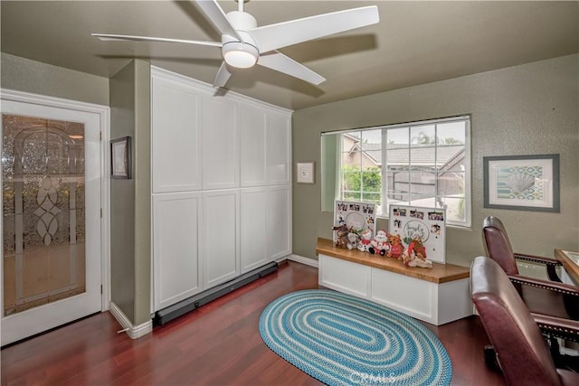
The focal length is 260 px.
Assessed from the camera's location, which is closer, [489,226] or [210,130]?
[489,226]

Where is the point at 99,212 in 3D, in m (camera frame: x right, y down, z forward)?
(-1.93, 0.20, 2.65)

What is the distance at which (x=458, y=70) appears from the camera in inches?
98.3

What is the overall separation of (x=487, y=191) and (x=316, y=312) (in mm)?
2088

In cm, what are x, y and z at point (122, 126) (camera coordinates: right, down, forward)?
(-155, -62, 243)

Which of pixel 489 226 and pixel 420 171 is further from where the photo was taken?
pixel 420 171

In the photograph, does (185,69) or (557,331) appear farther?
(185,69)

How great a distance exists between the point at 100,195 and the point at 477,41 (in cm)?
360

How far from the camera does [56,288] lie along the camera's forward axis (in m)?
2.45

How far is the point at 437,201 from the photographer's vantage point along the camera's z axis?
9.72ft

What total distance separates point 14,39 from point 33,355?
239 cm

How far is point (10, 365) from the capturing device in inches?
76.6

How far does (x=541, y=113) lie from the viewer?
2312 mm

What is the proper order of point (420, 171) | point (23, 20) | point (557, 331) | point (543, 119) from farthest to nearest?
1. point (420, 171)
2. point (543, 119)
3. point (23, 20)
4. point (557, 331)

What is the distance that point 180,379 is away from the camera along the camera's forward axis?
182 centimetres

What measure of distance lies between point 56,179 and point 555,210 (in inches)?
177

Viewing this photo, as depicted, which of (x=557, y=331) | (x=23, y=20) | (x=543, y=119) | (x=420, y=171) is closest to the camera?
(x=557, y=331)

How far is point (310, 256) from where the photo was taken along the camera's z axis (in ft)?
13.2

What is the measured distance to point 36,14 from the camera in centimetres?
160

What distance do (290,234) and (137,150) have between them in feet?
8.48

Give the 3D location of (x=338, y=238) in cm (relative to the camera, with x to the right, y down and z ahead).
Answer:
(64, 59, 338)

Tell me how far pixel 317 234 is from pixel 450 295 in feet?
6.07

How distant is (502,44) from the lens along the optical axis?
2.00 m
